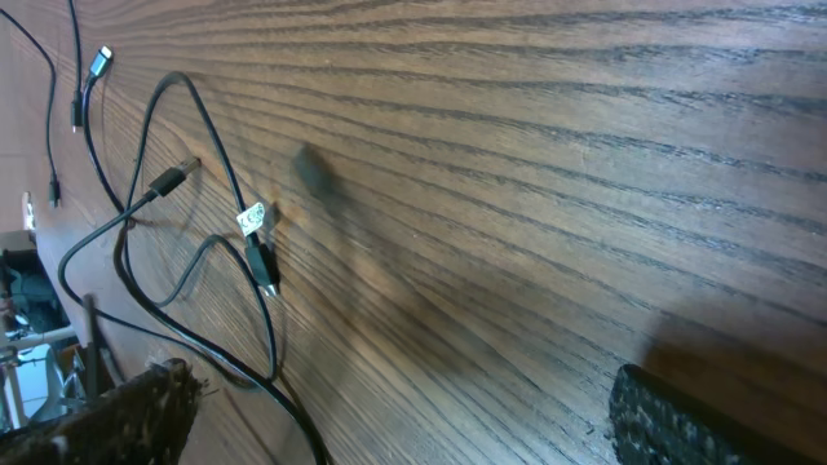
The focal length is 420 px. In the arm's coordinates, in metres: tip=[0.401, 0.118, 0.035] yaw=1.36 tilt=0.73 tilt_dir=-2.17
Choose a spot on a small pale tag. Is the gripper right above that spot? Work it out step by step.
Small pale tag: at (251, 218)
Where the gripper would land: (502, 325)
Gap right in the image ~ -0.130 m
Gap up in the image ~ 0.021 m
Image right, in the arm's axes = (cos(yaw), sin(yaw)) = (cos(1.36), sin(1.36)) = (0.209, 0.978)
Image up, in the arm's axes = (-sin(yaw), cos(yaw)) = (-0.978, 0.209)
Move = gap right * image right + gap up * image up = -0.130 * (0.209, 0.978) + 0.021 * (-0.978, 0.209) = (-0.048, -0.123) m
Goal = tip + move = (0.401, 0.118) + (-0.048, -0.123) = (0.353, -0.005) m
Distance to move = sqrt((-0.048)**2 + (-0.123)**2) = 0.132 m
Lined up (within 0.02 m)? 0.132 >= 0.02, so no
